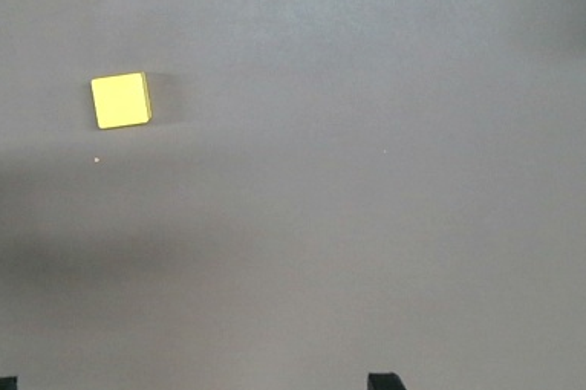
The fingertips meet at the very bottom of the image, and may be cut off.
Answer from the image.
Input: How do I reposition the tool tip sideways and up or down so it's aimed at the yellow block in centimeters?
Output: left: 9.3 cm, up: 7.7 cm
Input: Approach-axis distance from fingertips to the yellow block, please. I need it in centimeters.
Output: roughly 43.0 cm
